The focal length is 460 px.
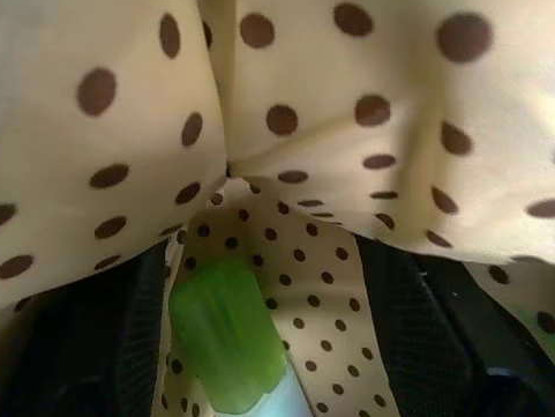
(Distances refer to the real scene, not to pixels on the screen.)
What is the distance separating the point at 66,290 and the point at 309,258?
66 millimetres

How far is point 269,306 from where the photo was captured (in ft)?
0.428

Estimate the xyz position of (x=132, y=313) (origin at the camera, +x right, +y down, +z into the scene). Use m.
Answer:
(-0.021, 0.015, 0.065)

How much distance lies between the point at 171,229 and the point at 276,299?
0.208 ft

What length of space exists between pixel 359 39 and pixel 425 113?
1.2 centimetres

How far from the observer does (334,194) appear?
0.069 meters

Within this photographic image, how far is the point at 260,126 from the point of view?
6.4 cm

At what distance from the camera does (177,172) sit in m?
0.062

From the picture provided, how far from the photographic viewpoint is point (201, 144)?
0.063 meters

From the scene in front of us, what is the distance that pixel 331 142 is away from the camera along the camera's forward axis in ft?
0.202

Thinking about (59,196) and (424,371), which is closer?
(59,196)

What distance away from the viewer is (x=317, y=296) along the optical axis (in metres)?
0.122

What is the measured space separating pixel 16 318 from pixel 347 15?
2.31 inches

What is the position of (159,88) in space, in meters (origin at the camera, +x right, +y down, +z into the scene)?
(-0.014, -0.014, 0.053)

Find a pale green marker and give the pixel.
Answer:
[231,351]

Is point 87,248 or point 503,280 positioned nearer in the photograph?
point 87,248

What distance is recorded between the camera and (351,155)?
6.3 cm
